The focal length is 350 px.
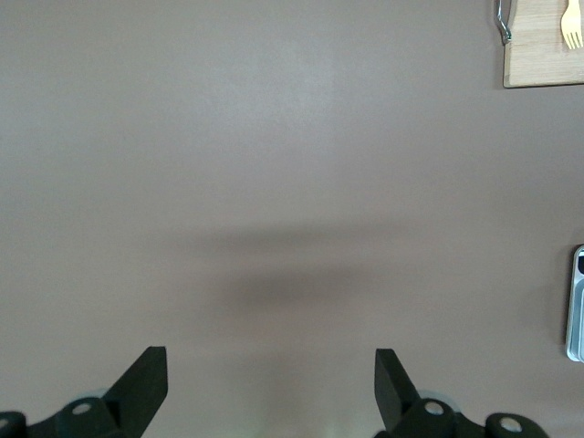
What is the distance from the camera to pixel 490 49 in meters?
0.51

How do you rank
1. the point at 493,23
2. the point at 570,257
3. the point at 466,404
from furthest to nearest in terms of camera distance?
1. the point at 466,404
2. the point at 570,257
3. the point at 493,23

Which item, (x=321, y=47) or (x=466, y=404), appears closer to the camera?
(x=321, y=47)

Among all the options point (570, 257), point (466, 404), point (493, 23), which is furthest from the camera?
point (466, 404)

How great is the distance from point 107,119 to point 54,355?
416 mm

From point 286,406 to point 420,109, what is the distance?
54.7cm

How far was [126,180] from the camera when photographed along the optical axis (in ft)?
1.79

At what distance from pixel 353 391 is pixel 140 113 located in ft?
1.90

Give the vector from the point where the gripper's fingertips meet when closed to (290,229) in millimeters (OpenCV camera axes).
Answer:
(4, -52, 397)

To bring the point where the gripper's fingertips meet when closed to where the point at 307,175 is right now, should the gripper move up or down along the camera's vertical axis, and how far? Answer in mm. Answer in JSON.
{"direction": "up", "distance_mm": 135}

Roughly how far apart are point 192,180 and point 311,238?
0.675ft

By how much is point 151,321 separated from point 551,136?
701mm

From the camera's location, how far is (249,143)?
21.02 inches

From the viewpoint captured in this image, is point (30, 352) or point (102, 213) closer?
point (102, 213)

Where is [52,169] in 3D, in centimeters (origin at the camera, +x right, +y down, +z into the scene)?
(-37.4, -8.3, 54.1)

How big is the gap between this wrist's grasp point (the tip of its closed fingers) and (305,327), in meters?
0.45

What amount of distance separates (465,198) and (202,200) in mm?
413

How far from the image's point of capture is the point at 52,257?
57.1 cm

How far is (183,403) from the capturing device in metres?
0.63

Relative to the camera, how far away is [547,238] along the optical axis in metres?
0.56

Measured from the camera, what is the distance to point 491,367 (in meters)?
0.61

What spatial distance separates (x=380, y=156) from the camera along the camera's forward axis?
538 millimetres

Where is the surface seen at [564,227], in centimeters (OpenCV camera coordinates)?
(43.2, 0.7, 56.2)

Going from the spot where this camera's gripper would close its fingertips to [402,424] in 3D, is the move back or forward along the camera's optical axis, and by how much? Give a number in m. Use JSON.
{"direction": "back", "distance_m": 0.064}

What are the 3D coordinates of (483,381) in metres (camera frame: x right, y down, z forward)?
(0.333, 0.281, 0.619)

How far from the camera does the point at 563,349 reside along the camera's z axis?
605mm
